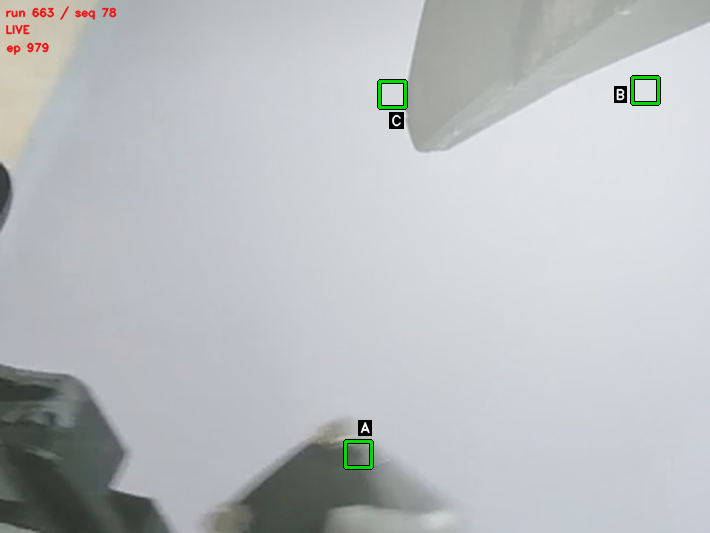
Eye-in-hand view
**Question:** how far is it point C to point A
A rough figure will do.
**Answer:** It's about 23 in.

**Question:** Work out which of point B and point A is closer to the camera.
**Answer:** That would be point A.

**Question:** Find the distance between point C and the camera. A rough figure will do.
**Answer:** The camera is 27 in from point C.

